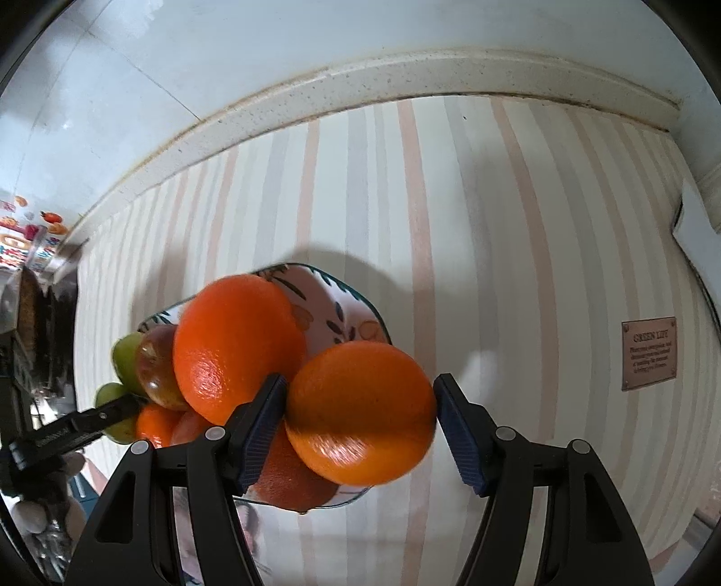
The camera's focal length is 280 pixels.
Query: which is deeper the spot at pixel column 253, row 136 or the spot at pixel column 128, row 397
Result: the spot at pixel column 253, row 136
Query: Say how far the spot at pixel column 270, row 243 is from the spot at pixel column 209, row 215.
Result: ~9.1cm
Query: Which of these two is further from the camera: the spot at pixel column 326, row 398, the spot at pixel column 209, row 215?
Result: the spot at pixel column 209, row 215
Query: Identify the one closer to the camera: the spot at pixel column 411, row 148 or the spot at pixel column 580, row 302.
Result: the spot at pixel column 580, row 302
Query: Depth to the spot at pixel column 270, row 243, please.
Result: ~20.5cm
